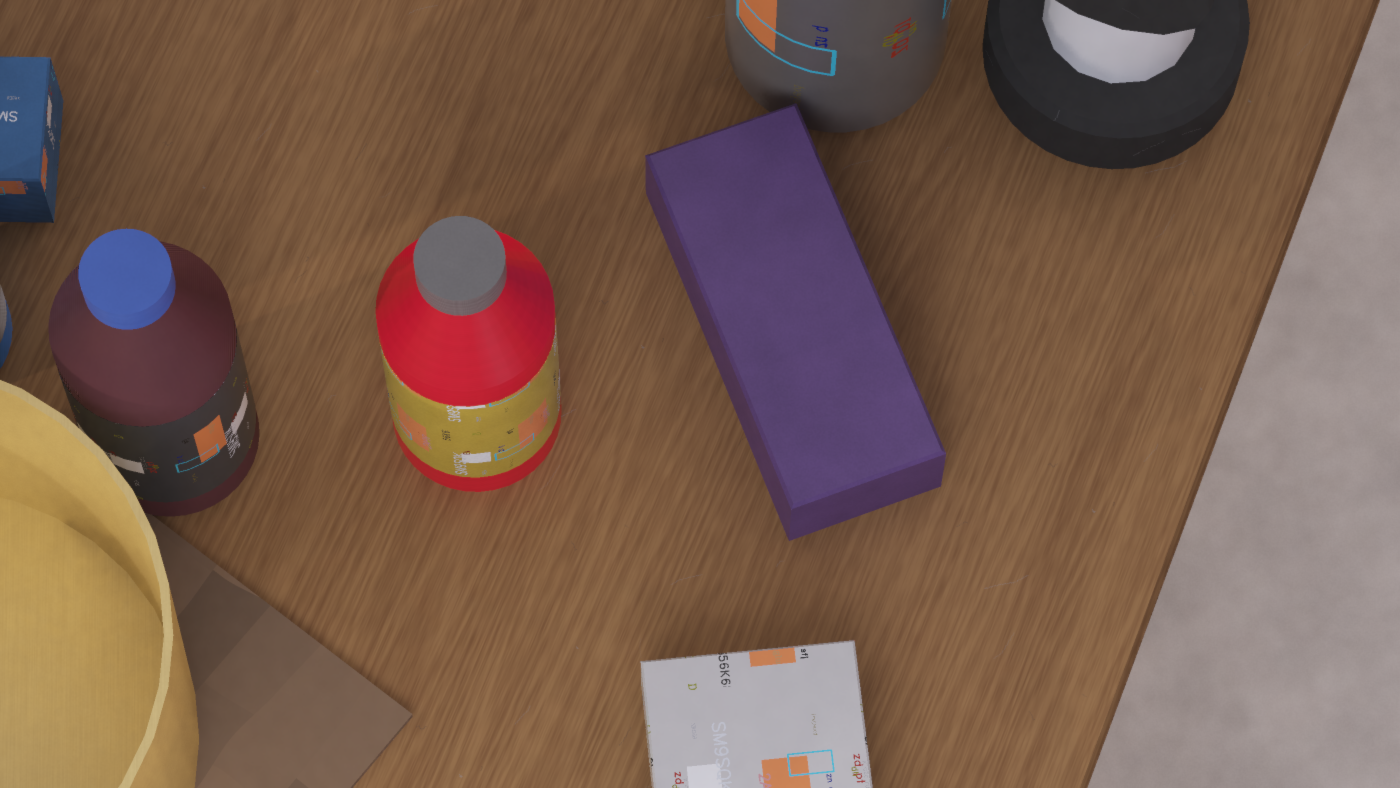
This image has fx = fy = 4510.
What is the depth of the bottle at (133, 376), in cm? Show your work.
Real span ≈ 6.0 cm
Opposite edges: (66, 394), (241, 349)
Span in pixels = √((241 - 66)² + (394 - 349)²) = 181 px
Distance from the camera = focal length · real span / span in pixels = 4510 · 6.0 / 181 = 149.5 cm
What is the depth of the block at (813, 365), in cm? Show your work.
Real span ≈ 14.7 cm
Opposite edges: (717, 131), (872, 510)
Span in pixels = √((872 - 717)² + (510 - 131)²) = 409 px
Distance from the camera = focal length · real span / span in pixels = 4510 · 14.7 / 409 = 162.1 cm
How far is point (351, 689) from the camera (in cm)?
156.0
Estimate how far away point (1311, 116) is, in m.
1.64
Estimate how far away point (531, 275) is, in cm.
150.2
